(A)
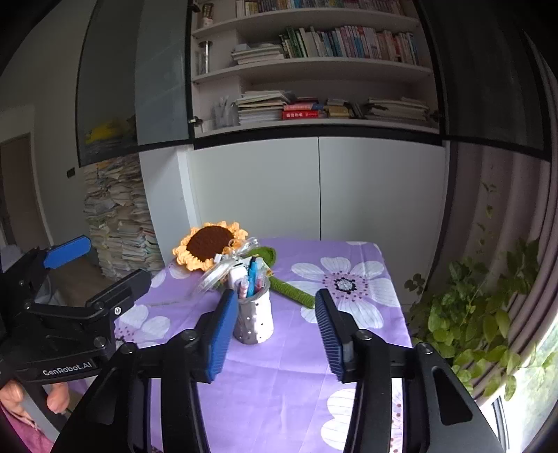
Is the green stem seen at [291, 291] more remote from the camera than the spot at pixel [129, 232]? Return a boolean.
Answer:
False
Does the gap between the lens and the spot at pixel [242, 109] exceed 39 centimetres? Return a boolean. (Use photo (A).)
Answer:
True
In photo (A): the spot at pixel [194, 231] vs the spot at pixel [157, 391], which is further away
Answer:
The spot at pixel [194, 231]
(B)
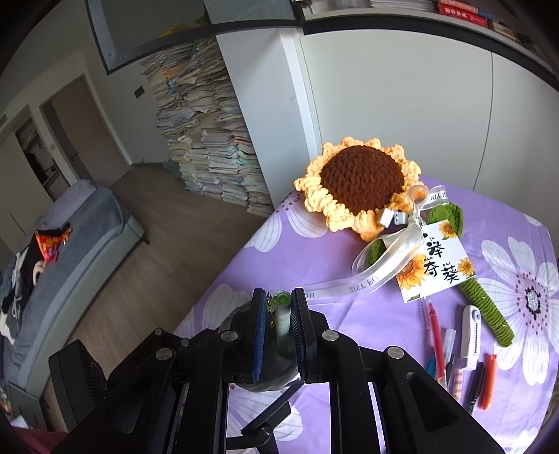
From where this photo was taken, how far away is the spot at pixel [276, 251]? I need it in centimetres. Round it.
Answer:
31 centimetres
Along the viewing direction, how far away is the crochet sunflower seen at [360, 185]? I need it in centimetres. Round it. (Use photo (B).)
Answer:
27 centimetres
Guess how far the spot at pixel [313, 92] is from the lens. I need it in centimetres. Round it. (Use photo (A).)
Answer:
86 centimetres
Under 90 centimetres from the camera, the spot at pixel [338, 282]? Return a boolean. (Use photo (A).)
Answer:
True
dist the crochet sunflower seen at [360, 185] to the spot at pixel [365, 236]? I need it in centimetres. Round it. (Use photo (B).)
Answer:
7 centimetres
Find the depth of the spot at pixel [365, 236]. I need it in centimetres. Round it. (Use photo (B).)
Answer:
27 centimetres
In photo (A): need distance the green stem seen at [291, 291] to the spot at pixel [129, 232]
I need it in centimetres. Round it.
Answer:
117 centimetres
